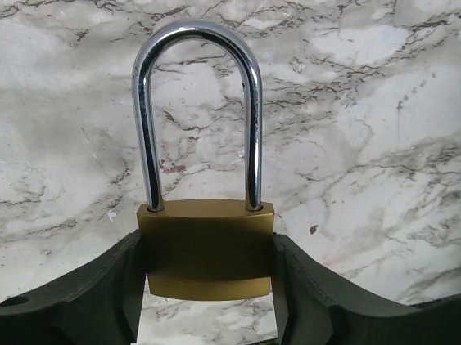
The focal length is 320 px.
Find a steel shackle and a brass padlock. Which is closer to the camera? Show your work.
Steel shackle: at (176, 32), depth ≈ 10.8 cm
Brass padlock: at (207, 245), depth ≈ 13.4 cm
Comparison: 10.8 < 13.4
Closer to the camera: steel shackle
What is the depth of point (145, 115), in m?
0.122
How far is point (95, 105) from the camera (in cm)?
18.7
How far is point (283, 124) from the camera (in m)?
0.229
